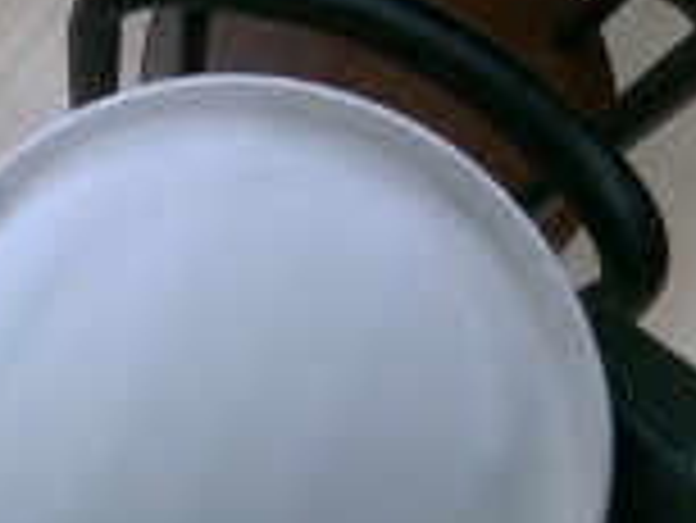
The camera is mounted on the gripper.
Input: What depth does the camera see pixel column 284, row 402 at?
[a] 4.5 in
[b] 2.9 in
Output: b
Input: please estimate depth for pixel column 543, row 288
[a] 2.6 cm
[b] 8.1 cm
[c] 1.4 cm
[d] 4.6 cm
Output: b
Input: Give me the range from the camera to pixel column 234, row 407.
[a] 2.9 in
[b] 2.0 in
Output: a
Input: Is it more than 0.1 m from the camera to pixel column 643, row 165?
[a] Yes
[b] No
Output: a
